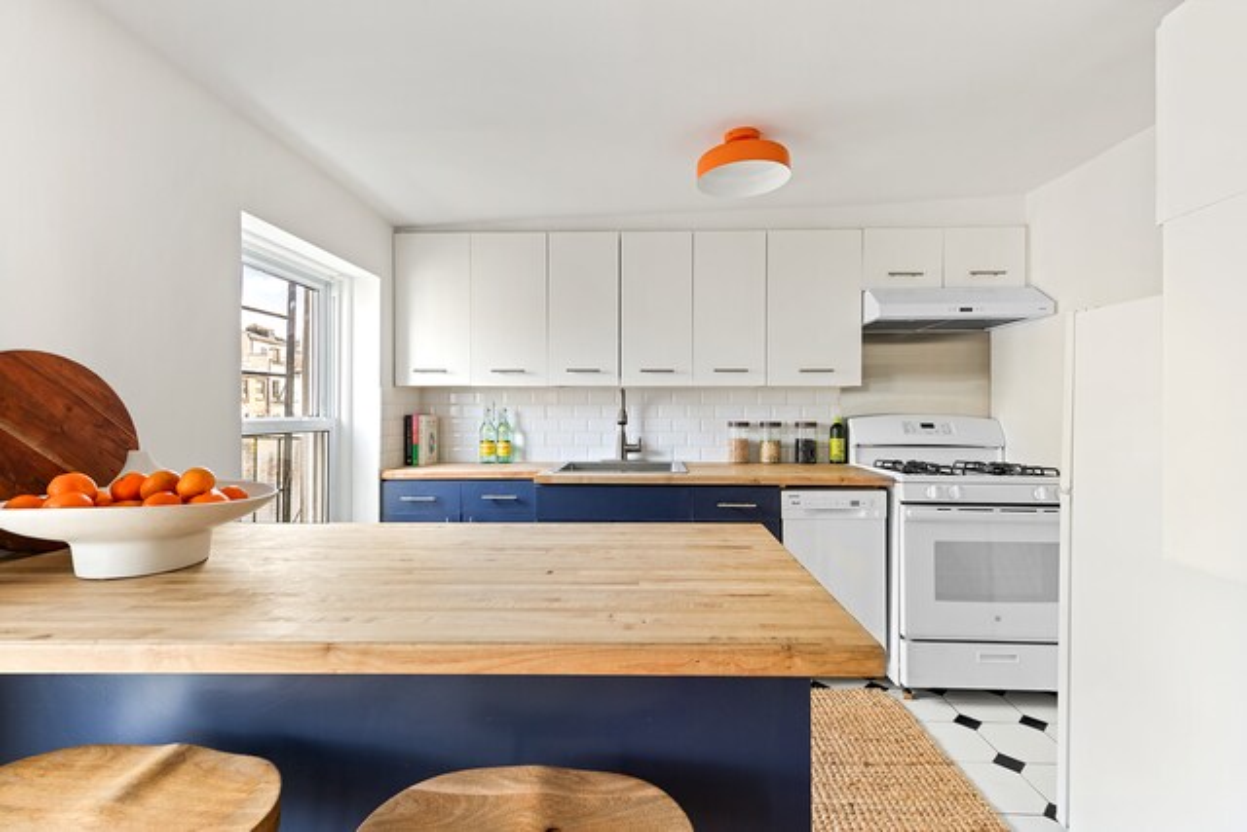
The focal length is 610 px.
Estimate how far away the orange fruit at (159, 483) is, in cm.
111.3
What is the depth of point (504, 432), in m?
3.391
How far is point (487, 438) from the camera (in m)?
3.397
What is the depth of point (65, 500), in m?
1.008
